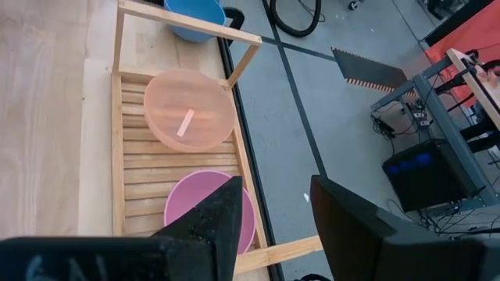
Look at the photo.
Query: Determine the axial distance between the fingertips and the pink bowl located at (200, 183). Give it in cm. Tell me briefly.
Result: Around 27.6 cm to go.
Query: Do you need to move left to be aligned with the pink bowl?
Result: Yes
